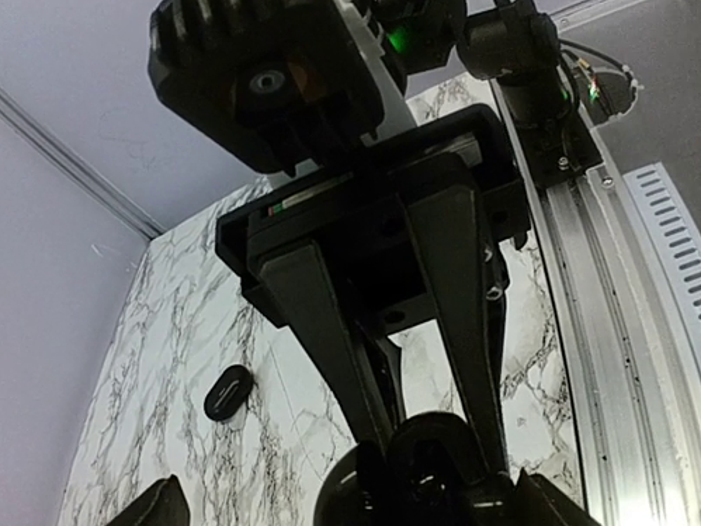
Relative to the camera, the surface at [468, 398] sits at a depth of 4.3 inches.
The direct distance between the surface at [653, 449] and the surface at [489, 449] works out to 8.5 inches.
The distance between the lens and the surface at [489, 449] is 4.1 inches.
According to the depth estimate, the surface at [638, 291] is 11.8 inches from the camera.
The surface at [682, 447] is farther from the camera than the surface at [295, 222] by 3.4 inches.
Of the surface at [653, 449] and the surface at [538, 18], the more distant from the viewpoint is the surface at [538, 18].
